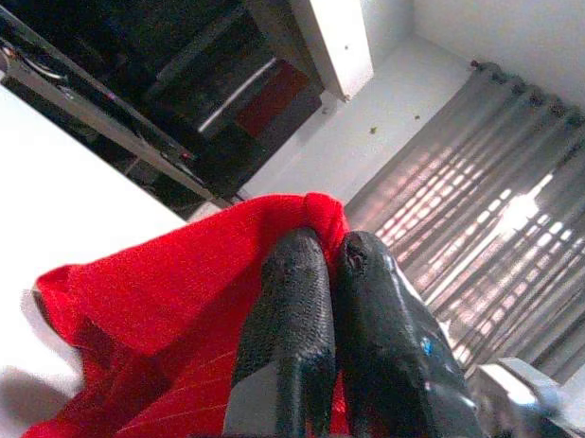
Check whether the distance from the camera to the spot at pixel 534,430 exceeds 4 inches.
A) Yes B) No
A
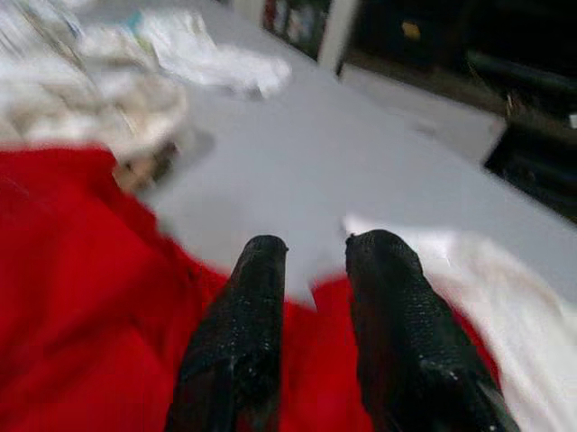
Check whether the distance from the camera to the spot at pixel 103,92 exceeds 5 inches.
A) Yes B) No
A
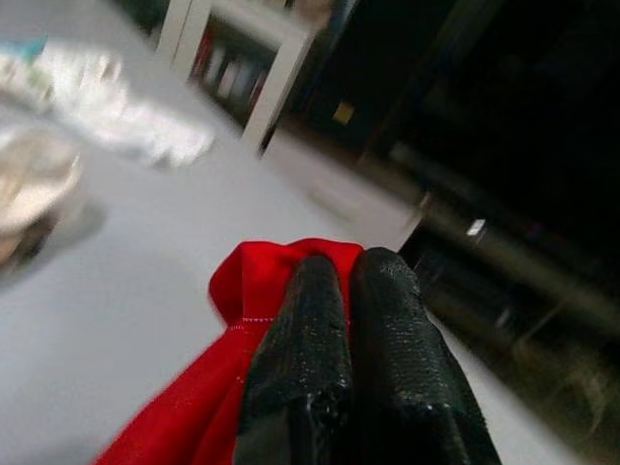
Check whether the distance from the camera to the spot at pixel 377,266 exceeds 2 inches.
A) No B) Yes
B
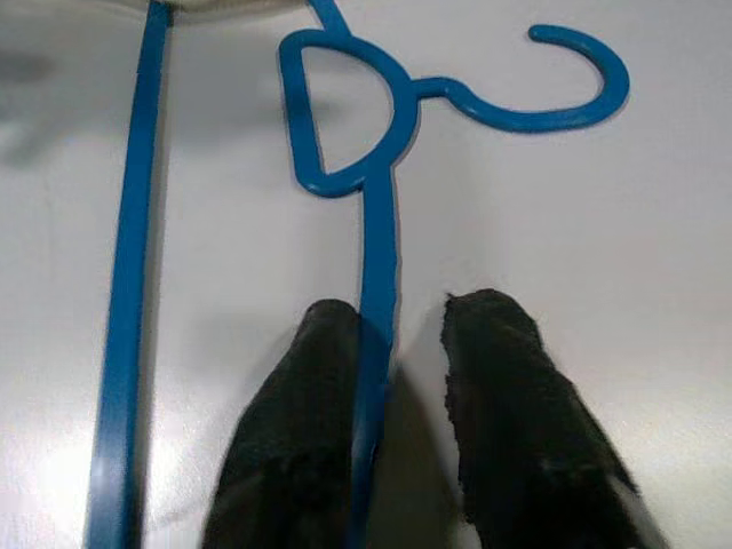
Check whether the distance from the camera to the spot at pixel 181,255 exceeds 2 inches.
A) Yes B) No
A
